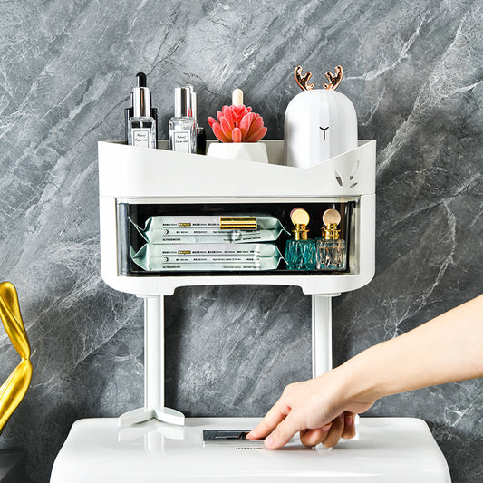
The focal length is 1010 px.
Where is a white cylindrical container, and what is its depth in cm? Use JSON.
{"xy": [318, 127], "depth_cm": 108.0}
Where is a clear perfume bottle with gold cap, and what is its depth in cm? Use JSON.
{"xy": [300, 243], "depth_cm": 110.7}
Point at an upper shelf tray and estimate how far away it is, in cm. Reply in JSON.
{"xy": [229, 173], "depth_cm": 108.2}
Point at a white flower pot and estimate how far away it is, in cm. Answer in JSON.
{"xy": [239, 151], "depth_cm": 108.9}
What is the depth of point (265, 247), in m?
1.107
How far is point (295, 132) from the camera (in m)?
1.099
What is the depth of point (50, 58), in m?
1.183
